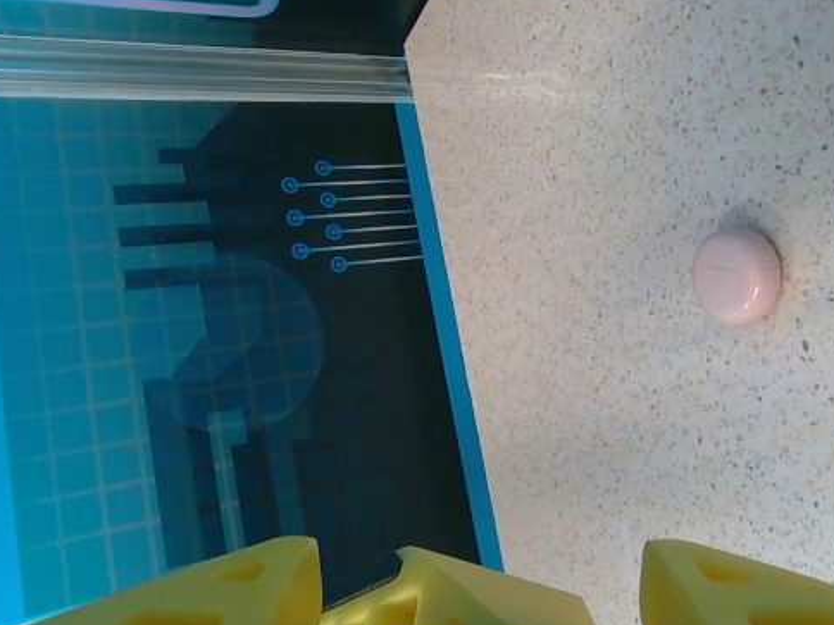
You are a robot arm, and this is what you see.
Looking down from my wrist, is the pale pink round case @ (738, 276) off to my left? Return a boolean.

False

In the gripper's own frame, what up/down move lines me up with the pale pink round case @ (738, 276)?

Down by 5.3 cm

